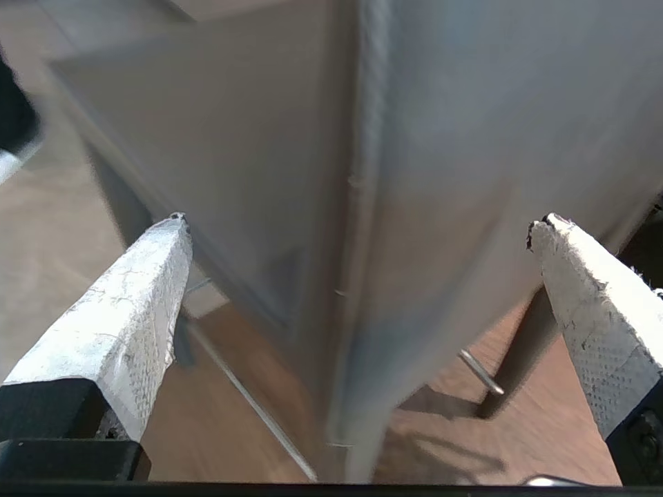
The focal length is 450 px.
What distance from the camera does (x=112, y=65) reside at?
0.382 m

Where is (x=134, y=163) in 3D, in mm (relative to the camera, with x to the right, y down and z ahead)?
(-134, -58, 303)

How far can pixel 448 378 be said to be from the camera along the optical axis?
0.838m

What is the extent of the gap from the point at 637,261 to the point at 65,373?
965 millimetres

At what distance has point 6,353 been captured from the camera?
31.30 inches

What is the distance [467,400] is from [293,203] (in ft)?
2.187

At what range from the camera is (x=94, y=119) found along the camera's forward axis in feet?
1.089

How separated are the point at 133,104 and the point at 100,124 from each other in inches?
1.26

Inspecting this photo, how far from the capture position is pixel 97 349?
0.074m

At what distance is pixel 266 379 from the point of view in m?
0.805

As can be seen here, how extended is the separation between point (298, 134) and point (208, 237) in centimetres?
11.6

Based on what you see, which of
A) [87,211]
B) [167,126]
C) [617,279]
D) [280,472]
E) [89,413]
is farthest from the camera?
[87,211]

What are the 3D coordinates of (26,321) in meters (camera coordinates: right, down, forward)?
(-0.587, 0.141, 0.842)

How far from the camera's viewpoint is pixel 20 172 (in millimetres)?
1113

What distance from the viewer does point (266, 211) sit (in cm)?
27.9

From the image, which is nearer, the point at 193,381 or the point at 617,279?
the point at 617,279

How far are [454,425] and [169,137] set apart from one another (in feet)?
2.252

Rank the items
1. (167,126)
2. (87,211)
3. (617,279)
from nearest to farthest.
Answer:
(617,279) < (167,126) < (87,211)

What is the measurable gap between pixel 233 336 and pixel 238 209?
2.051ft

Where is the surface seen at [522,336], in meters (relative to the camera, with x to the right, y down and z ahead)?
(0.242, 0.112, 0.566)

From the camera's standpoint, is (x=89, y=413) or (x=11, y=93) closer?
(x=89, y=413)

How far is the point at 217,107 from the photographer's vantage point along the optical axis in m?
0.350
